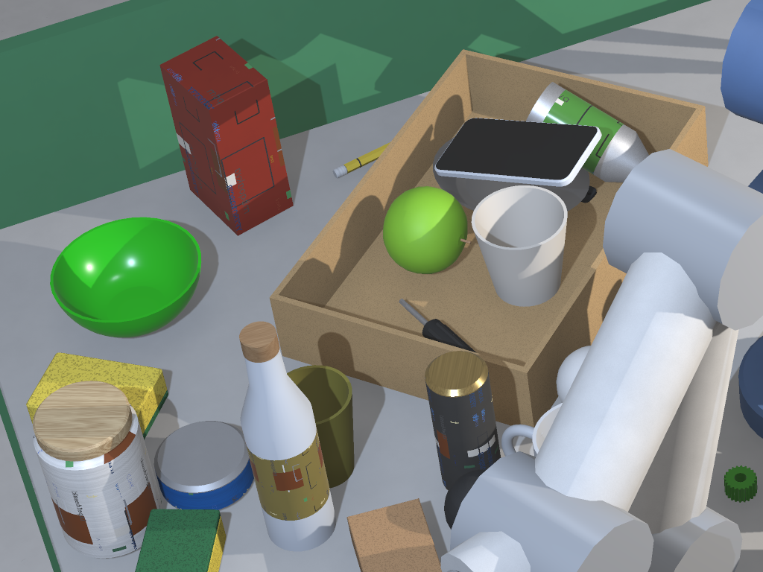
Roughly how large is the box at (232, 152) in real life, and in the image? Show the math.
Physical span ≈ 18.8 cm
Edges: (205, 41), (251, 228)
Span in the image = √((251 - 205)² + (228 - 41)²) = 193 px
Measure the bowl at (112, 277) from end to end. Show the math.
Physical span ≈ 14.5 cm
Edges: (50, 277), (199, 277)
Span in the image = 199 - 50 = 149 px
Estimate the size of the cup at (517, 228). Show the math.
Physical span ≈ 10.9 cm
Edges: (510, 303), (522, 186)
Span in the image = √((522 - 510)² + (303 - 186)²) = 118 px
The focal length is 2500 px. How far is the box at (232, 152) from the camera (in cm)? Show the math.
Distance from the camera = focal length × physical span / span in the image = 2500 × 18.8 / 193 = 243.5 cm
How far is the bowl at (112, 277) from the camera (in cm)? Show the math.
Distance from the camera = focal length × physical span / span in the image = 2500 × 14.5 / 149 = 243.3 cm
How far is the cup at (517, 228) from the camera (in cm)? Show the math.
Distance from the camera = focal length × physical span / span in the image = 2500 × 10.9 / 118 = 230.9 cm
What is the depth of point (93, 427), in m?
2.08
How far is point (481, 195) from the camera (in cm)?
239.5
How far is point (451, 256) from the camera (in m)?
2.32
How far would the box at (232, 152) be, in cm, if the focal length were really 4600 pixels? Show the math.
Distance from the camera = focal length × physical span / span in the image = 4600 × 18.8 / 193 = 448.1 cm
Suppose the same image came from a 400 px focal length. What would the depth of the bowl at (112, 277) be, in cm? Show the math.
Distance from the camera = focal length × physical span / span in the image = 400 × 14.5 / 149 = 38.9 cm
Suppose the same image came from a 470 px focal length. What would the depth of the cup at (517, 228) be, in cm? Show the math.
Distance from the camera = focal length × physical span / span in the image = 470 × 10.9 / 118 = 43.4 cm
